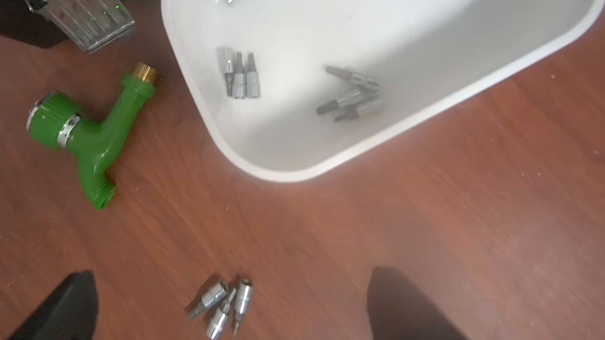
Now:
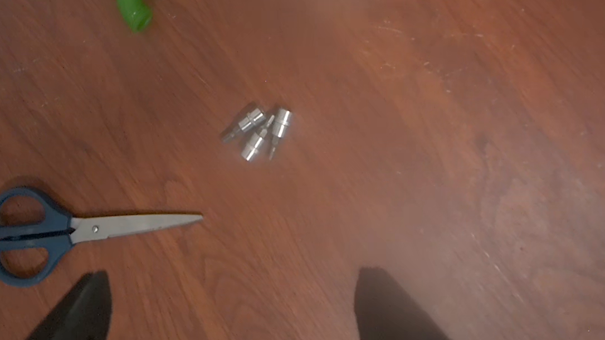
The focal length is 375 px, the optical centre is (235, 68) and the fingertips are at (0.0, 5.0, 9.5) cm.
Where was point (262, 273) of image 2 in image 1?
out of view
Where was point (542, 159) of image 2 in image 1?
[482, 320]
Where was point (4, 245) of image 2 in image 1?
out of view
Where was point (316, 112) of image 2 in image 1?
[275, 281]
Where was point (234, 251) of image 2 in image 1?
out of view
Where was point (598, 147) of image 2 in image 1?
[529, 306]
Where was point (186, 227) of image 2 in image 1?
out of view
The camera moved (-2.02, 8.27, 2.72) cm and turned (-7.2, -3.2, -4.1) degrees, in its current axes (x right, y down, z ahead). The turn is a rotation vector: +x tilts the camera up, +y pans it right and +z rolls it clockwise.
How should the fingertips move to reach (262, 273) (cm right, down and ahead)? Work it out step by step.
Match in image 1: out of view, so can't triangulate
Depth by eye ≈ 25.3 cm
Right of the camera ≈ 1.8 cm
Down from the camera ≈ 12.9 cm
Offset = (right, down, depth) − fingertips = (1.8, 12.9, 25.3) − (0.0, 5.0, 9.5) = (1.8, 7.9, 15.8) cm
Between the fingers? no
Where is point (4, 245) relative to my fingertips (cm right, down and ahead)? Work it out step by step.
Match in image 1: out of view, so can't triangulate
Depth by eye ≈ 28.4 cm
Right of the camera ≈ -17.5 cm
Down from the camera ≈ 12.5 cm
Offset = (right, down, depth) − fingertips = (-17.5, 12.5, 28.4) − (0.0, 5.0, 9.5) = (-17.5, 7.5, 18.9) cm
Between the fingers? no
